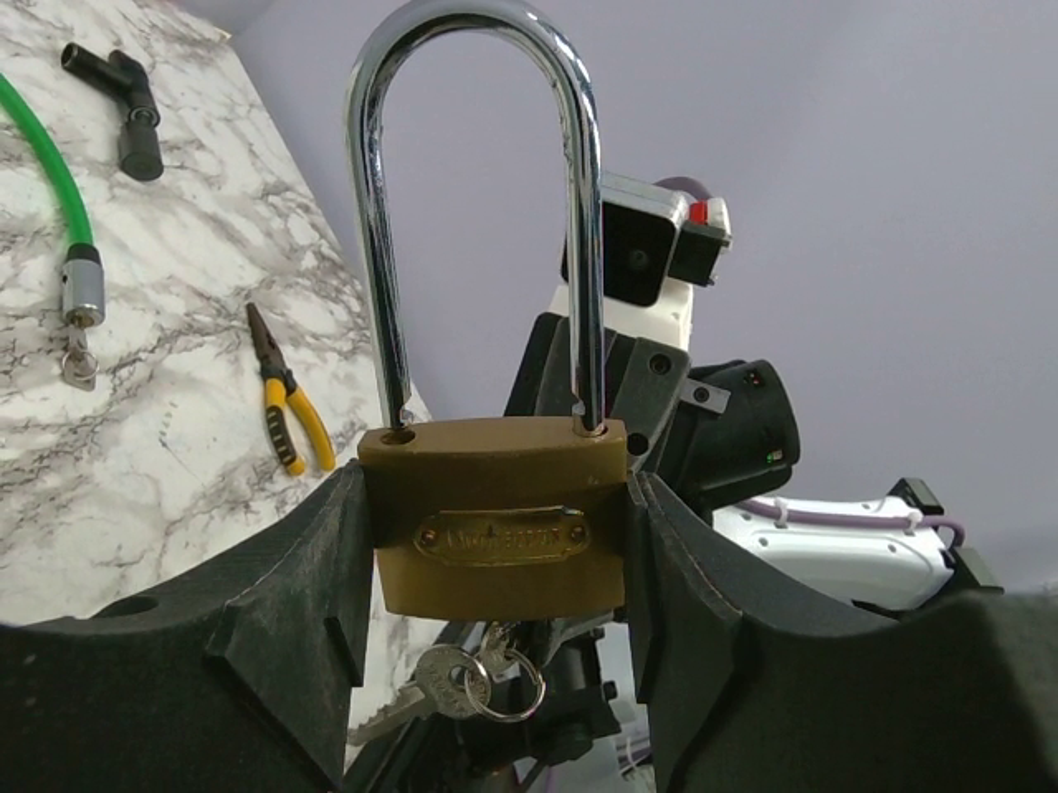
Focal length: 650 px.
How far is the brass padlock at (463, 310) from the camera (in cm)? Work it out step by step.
Physical span ~ 4.4 cm
Edges: (372, 314), (600, 305)
Span in the image = sqrt((600 - 372)**2 + (314 - 305)**2) = 228 px
Depth = focal length * physical span / span in the image = 650 * 4.4 / 228 = 12.5 cm
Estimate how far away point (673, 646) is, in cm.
9.3
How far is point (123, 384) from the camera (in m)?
0.410
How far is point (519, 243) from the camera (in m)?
0.767
